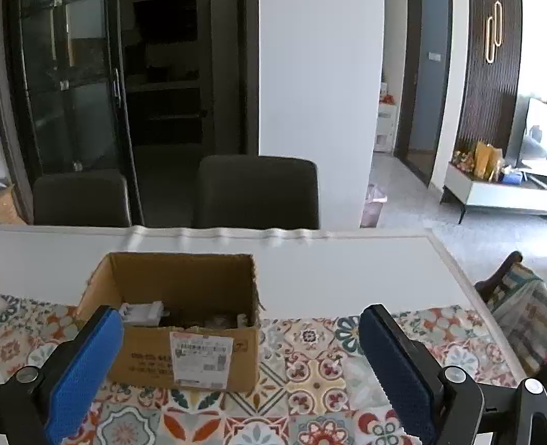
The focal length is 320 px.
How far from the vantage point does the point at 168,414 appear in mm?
376

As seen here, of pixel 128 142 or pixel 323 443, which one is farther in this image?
pixel 128 142

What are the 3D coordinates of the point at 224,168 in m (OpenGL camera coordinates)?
(-0.146, 0.162, -0.929)

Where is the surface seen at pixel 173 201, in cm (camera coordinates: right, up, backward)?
(-78.0, 16.4, -240.2)

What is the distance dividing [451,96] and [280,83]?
73.96 inches

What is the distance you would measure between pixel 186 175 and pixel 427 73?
9.519ft

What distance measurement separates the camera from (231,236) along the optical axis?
77.4 cm

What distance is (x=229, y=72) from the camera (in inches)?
60.20

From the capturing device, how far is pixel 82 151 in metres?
1.610

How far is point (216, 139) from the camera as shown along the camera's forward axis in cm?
173.0

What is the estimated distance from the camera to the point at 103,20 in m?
1.224

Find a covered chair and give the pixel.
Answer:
[529,304]

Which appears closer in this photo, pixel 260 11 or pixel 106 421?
pixel 106 421

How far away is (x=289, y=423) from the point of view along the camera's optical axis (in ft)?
1.255

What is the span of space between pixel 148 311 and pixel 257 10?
1317 millimetres

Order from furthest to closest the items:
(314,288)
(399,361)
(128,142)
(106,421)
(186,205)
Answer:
(186,205) → (128,142) → (314,288) → (106,421) → (399,361)

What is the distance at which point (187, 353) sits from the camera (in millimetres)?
356

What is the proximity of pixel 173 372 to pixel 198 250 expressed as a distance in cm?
36.7
